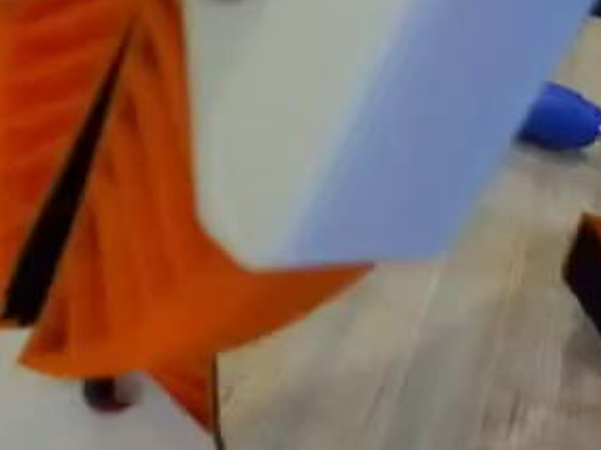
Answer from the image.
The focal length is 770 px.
1. Is the spot at pixel <255, 136> more in the foreground than the spot at pixel <173, 400>? Return JSON.
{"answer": true}
2. Say whether the spot at pixel <77, 194> is located less than 21 centimetres from the camera that shot this. Return JSON.
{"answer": true}
3. Depth-wise, how much farther is the spot at pixel <593, 266> than the spot at pixel <166, 313>? In cm, please. Return JSON.
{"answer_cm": 7.4}
4. Give me the range from the camera to the spot at pixel <302, 192>. In cm, please. Return JSON.
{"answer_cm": 8.6}
5. What's the distance between the spot at pixel <302, 192> and the spot at pixel <77, 194>? In cm, please. Return JSON.
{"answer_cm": 5.7}
